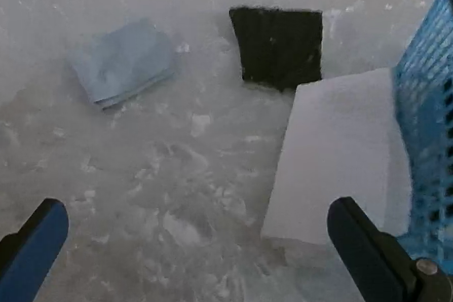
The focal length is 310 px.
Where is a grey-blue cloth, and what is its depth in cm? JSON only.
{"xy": [119, 64], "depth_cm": 23.6}
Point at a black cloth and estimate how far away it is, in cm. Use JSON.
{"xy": [279, 43], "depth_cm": 24.0}
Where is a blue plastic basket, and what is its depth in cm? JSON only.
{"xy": [448, 109], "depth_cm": 13.6}
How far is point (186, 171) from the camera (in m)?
0.198
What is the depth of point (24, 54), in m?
0.243
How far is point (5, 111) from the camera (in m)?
0.218
